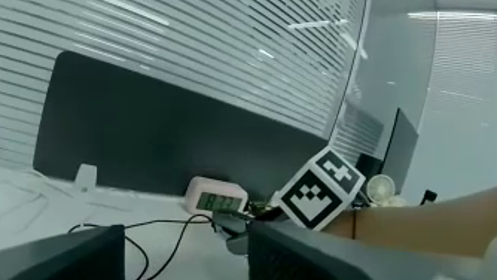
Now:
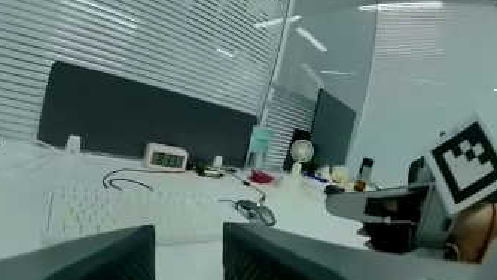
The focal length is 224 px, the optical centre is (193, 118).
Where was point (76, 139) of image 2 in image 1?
[90, 170]
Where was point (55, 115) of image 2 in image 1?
[60, 130]
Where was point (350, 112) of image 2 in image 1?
[415, 136]
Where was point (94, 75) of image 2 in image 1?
[121, 76]
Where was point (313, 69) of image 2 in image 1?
[387, 82]
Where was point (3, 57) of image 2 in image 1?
out of view
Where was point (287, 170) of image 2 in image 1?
hidden
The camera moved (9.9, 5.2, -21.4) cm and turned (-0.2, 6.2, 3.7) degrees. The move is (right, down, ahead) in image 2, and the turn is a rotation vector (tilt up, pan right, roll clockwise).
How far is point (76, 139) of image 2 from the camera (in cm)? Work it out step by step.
Match in image 1: (90, 170)
Lens distortion: too large to triangulate
Estimated depth ≈ 60.2 cm
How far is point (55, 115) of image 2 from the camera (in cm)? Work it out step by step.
Match in image 1: (60, 130)
Lens distortion: too large to triangulate
Estimated depth ≈ 56.4 cm
